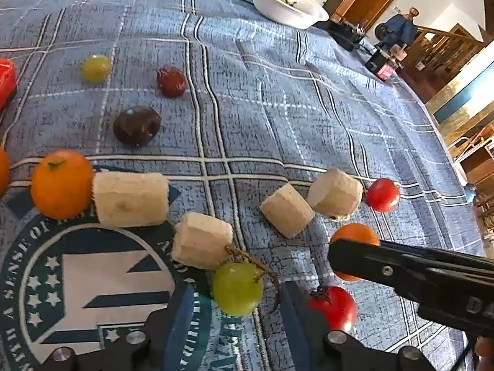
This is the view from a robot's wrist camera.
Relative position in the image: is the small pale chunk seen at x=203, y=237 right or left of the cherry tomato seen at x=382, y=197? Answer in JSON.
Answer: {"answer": "left"}
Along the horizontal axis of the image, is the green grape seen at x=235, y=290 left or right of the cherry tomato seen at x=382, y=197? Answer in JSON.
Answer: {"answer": "left"}
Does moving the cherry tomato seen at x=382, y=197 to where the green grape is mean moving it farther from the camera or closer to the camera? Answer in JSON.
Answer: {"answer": "closer"}
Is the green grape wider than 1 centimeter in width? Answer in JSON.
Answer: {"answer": true}
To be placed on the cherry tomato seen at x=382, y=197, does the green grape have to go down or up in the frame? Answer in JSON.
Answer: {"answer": "up"}
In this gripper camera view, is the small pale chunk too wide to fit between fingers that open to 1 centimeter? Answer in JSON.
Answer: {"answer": true}
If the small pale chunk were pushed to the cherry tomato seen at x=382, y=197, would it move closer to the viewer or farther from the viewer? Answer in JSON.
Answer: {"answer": "farther"}
